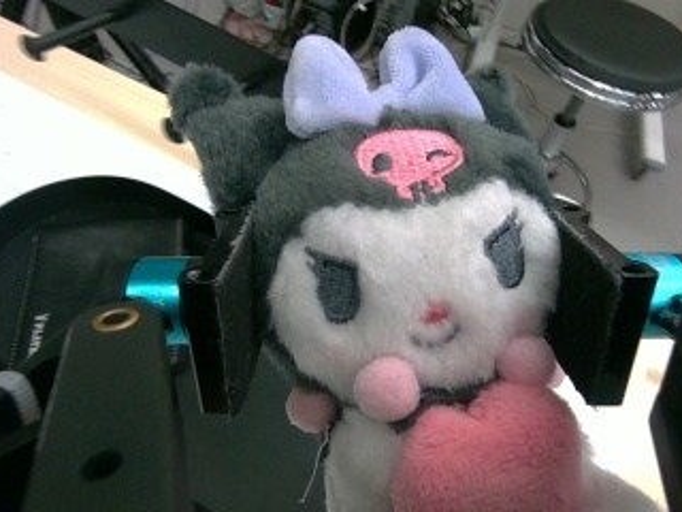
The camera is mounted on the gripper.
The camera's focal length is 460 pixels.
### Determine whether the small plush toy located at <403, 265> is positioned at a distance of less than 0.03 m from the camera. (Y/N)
N

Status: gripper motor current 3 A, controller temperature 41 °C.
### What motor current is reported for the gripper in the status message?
The reported gripper motor current is 3 A.

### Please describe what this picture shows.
The picture shows a black and white plush character with a bow and a heart, positioned between the two black jaws of a gripper, with a stool and a table in the background.

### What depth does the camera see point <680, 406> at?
0.069 m

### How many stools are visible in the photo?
One stool.

